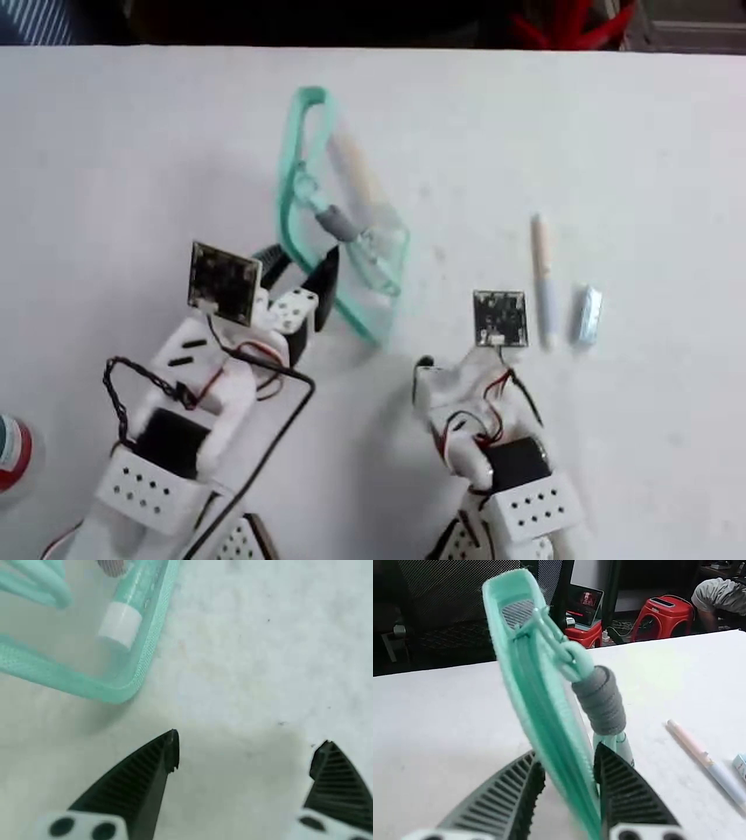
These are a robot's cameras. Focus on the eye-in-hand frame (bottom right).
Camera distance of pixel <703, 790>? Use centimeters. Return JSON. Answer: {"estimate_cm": 29.3}
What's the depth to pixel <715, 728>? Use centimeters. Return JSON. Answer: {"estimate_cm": 37.2}
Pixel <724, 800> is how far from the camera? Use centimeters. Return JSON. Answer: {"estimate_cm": 28.4}
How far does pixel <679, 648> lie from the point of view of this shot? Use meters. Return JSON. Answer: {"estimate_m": 0.554}
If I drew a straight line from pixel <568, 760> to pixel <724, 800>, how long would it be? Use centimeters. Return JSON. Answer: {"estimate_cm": 25.3}
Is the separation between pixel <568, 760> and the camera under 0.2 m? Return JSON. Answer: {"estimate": true}
